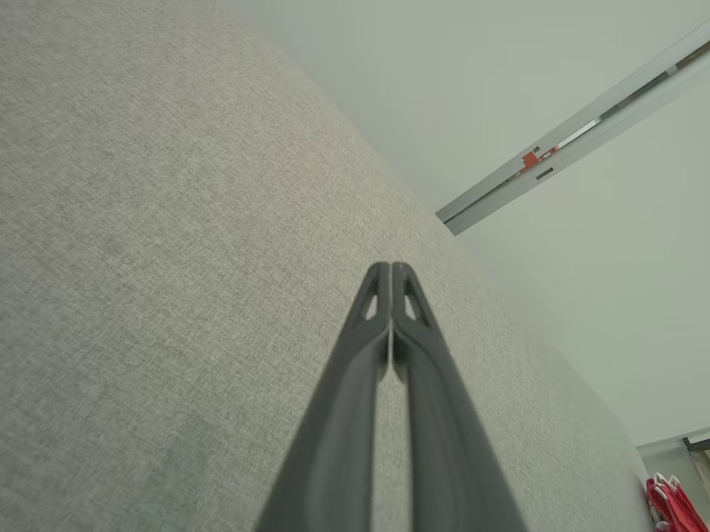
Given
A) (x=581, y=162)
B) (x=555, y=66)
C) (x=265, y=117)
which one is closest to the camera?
(x=265, y=117)

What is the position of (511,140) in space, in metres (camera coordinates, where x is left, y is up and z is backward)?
(-0.304, 0.246, -0.671)

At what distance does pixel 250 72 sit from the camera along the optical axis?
0.317 m

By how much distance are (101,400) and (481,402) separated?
0.862ft

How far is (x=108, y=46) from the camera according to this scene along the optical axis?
22.4cm

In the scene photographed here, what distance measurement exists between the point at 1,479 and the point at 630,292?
3.304ft

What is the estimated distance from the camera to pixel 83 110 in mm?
190

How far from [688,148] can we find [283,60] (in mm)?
721

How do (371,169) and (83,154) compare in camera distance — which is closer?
(83,154)

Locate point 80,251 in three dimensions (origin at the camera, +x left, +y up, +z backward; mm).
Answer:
(117, 6, -159)

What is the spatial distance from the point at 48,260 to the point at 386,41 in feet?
2.155

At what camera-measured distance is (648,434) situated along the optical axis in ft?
3.416

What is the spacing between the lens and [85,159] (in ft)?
0.584

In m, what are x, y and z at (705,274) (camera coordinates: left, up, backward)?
(-0.766, -0.020, -0.716)

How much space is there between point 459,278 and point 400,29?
1.608ft

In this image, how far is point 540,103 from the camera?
0.621 metres

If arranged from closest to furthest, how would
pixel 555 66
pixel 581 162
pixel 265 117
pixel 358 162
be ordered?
pixel 265 117 < pixel 358 162 < pixel 555 66 < pixel 581 162

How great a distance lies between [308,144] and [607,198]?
663 mm

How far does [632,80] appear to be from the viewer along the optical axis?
56.3 cm

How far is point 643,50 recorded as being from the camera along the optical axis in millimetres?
535

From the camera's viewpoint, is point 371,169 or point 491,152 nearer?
point 371,169

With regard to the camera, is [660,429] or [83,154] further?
[660,429]

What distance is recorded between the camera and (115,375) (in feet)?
0.484
